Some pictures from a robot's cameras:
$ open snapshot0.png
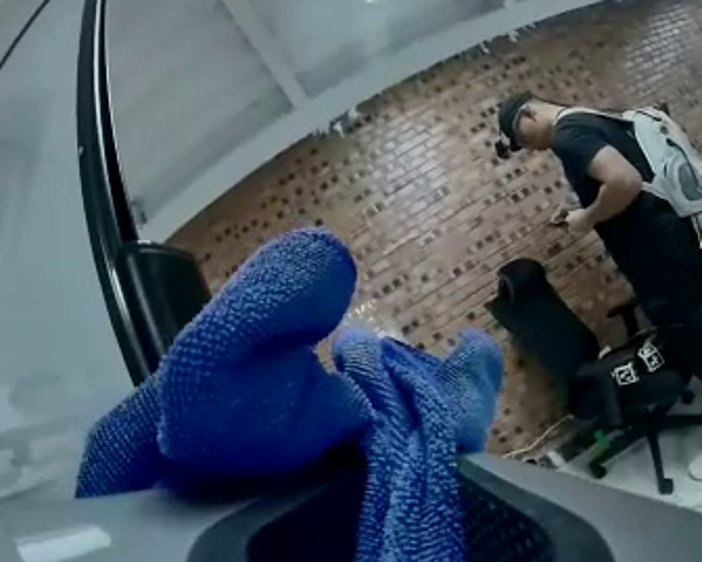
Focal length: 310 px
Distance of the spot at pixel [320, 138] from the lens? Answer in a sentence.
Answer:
The spot at pixel [320, 138] has a depth from the camera of 1.85 meters.
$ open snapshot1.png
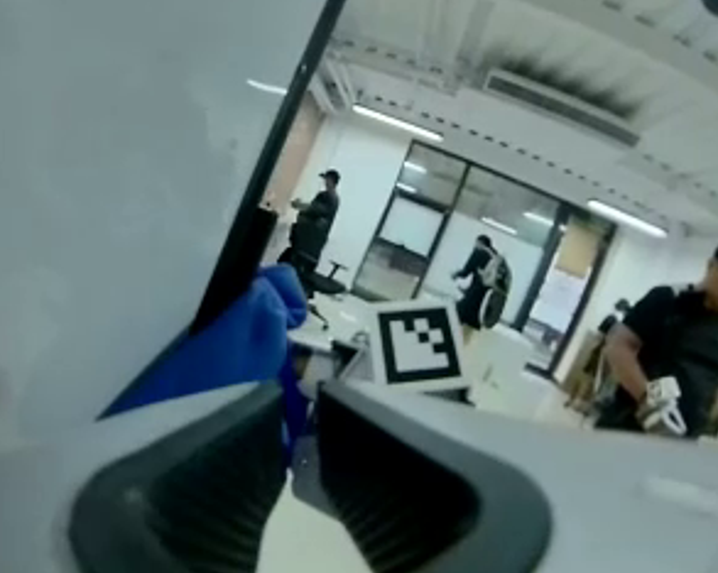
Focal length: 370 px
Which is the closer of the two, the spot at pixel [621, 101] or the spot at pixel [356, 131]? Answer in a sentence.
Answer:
Out of the spot at pixel [621, 101] and the spot at pixel [356, 131], closest to the camera is the spot at pixel [621, 101].
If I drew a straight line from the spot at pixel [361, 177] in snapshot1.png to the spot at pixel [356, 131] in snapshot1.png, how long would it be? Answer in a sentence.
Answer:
The estimated distance from the spot at pixel [356, 131] in snapshot1.png to the spot at pixel [361, 177] in snapshot1.png is 0.55 meters.
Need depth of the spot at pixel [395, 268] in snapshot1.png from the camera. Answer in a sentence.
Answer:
Judging by eye, the spot at pixel [395, 268] in snapshot1.png is 4.68 meters from the camera.
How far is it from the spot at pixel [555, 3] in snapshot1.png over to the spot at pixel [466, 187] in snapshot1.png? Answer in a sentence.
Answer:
Measured in 3D, the distance from the spot at pixel [555, 3] in snapshot1.png to the spot at pixel [466, 187] in snapshot1.png is 2.72 meters.
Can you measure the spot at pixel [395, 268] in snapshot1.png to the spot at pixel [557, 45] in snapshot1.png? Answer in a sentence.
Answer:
distance from the spot at pixel [395, 268] in snapshot1.png to the spot at pixel [557, 45] in snapshot1.png is roughly 3.01 meters
